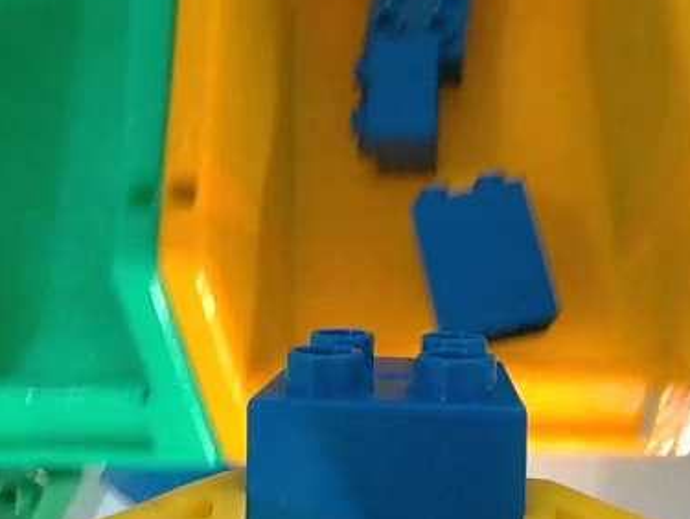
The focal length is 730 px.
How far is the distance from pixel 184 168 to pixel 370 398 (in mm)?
90

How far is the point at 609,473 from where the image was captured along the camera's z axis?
8.20 inches

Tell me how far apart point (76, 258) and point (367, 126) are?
0.355 ft

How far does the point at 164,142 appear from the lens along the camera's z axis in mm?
159

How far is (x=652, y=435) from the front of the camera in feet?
0.553

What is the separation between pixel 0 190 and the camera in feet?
0.828

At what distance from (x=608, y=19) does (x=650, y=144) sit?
0.168 feet

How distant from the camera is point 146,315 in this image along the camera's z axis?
0.157 metres

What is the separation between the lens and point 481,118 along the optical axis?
0.759 feet

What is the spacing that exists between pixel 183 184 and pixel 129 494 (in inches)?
3.80

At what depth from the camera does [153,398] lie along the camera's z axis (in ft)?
0.573

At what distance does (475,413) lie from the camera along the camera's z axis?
7.7 cm

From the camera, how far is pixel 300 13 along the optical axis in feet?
0.814

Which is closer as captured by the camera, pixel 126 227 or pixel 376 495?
pixel 376 495

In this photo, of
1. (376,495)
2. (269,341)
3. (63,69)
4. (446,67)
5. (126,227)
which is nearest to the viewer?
(376,495)

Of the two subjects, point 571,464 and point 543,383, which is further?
point 571,464

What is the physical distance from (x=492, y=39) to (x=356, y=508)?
19.3 centimetres

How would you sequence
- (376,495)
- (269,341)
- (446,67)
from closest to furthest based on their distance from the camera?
1. (376,495)
2. (269,341)
3. (446,67)

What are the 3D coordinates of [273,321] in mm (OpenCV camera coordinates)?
(-19, 17, 200)

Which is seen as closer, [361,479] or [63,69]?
[361,479]

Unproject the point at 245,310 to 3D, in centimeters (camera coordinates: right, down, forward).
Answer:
(-2.4, 1.2, 17.5)

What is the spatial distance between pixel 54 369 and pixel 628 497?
0.588 feet

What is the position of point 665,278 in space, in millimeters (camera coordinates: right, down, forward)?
(80, 5, 176)
